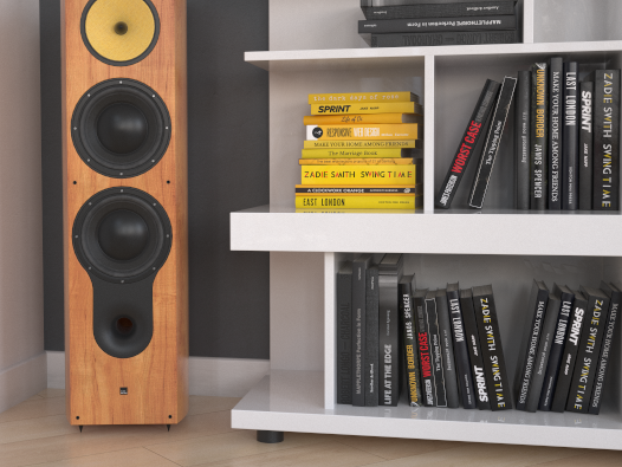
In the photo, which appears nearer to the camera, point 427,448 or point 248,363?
point 427,448

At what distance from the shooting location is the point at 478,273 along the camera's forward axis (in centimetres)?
258

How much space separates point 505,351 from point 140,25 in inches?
45.8

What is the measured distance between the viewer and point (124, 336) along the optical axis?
2.32m

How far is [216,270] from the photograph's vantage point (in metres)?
2.70

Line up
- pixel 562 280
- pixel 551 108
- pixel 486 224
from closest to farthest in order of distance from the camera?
pixel 486 224 → pixel 551 108 → pixel 562 280

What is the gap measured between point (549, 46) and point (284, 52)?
56cm

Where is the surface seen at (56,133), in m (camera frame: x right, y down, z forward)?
(-0.68, -0.27, 2.74)

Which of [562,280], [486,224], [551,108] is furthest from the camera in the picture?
[562,280]

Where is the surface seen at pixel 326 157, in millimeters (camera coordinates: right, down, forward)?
(35, -173, 2404)

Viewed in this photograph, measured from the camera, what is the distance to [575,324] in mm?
2228

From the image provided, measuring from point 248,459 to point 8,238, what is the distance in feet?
2.87

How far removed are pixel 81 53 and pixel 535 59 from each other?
101 centimetres

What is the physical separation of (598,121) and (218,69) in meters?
0.95

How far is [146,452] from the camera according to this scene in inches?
85.8

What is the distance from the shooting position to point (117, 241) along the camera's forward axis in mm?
2285

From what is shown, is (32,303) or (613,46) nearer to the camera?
(613,46)

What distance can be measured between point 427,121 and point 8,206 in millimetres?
1051

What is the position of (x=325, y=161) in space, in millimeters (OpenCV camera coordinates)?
(33, -165, 2400)

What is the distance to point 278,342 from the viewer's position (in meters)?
2.67

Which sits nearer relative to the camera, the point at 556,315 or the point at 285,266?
the point at 556,315

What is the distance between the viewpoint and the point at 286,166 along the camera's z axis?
2633 mm

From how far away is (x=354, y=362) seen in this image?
227 centimetres
